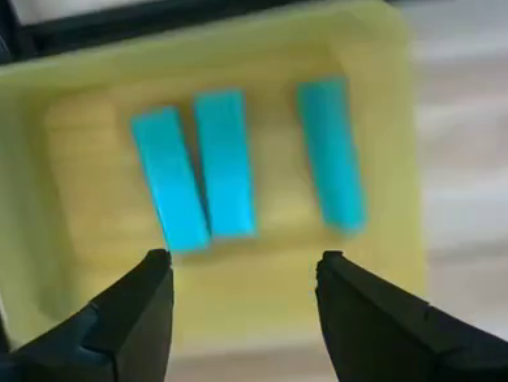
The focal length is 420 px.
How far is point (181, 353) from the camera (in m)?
0.265
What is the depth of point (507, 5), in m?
0.205
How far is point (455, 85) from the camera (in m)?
0.216
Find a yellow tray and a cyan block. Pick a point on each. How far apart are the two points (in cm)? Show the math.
Yellow tray: pixel (38, 114), depth ~ 23.1 cm
Cyan block: pixel (156, 125), depth ~ 21.8 cm
Difference in the image plane ~ 6.8 cm
Depth difference = 23.1 - 21.8 = 1.3 cm
Straight-line distance = sqrt(difference in the image plane**2 + depth difference**2) = sqrt(6.8**2 + 1.3**2) = 6.9 cm
